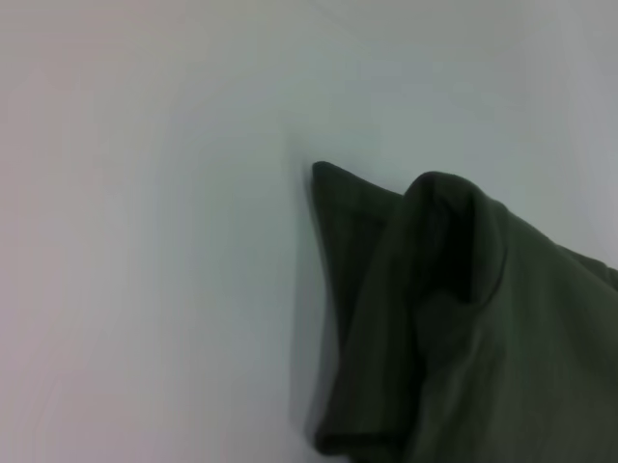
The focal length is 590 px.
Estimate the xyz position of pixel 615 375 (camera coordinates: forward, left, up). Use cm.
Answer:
(28.7, -15.1, -6.8)

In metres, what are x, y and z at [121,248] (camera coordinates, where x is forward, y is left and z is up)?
(0.186, 0.057, -0.004)

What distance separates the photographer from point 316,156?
0.267 m

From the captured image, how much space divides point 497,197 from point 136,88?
0.229 meters

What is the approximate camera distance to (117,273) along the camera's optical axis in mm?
181

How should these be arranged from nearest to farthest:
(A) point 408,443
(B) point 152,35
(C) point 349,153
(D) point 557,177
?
(A) point 408,443
(B) point 152,35
(C) point 349,153
(D) point 557,177

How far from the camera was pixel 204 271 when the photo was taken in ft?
0.661

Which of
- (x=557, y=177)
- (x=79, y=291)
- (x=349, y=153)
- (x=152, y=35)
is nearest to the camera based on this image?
(x=79, y=291)

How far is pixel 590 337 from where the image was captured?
275 millimetres

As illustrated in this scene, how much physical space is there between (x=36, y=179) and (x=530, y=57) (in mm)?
438

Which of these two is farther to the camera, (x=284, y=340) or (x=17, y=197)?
(x=284, y=340)

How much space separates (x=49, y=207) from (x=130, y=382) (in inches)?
2.26

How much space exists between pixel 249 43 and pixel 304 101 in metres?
0.036

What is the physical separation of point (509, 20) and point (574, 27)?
0.158m

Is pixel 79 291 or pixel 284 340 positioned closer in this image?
pixel 79 291

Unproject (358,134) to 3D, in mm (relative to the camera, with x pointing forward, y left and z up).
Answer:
(295, -28, 51)

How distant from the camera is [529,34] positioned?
520 millimetres

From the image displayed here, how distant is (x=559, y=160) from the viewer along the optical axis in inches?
17.31

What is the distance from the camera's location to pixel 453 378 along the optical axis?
20.3 centimetres

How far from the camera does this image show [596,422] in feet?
0.913

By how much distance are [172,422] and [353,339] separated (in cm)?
7.3

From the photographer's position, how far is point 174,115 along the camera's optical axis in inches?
8.82

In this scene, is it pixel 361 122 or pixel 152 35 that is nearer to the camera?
pixel 152 35
